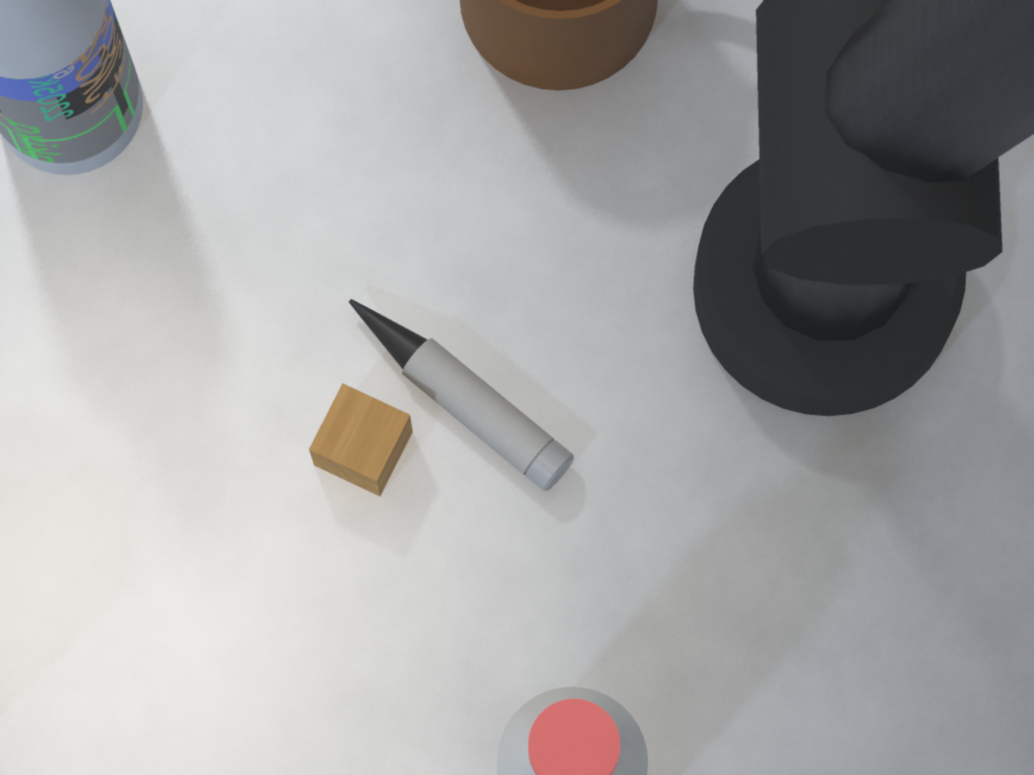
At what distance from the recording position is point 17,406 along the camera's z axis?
1.196 meters

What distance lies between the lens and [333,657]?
117.3cm

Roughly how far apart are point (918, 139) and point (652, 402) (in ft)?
0.881

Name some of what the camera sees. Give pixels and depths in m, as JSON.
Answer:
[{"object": "block", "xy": [361, 439], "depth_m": 1.164}]

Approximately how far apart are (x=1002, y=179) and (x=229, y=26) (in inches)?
12.16

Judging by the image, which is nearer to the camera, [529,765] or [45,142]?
[529,765]

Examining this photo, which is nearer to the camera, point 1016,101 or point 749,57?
point 1016,101

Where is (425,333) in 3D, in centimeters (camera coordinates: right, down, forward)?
(-3.5, -2.1, 120.3)

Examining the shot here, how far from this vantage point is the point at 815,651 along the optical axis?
3.846 ft

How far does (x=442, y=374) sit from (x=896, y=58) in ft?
0.976

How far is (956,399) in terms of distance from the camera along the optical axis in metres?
1.195

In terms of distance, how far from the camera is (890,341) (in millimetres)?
1165

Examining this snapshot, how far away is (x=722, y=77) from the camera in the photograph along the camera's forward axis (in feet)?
4.026

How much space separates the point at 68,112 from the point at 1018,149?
0.367m

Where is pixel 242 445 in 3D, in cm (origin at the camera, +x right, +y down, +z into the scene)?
(-10.5, 2.2, 119.2)

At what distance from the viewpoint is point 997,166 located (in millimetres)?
1007

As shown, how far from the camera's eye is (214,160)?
48.02 inches

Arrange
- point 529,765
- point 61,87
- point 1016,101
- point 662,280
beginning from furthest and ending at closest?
1. point 662,280
2. point 61,87
3. point 529,765
4. point 1016,101
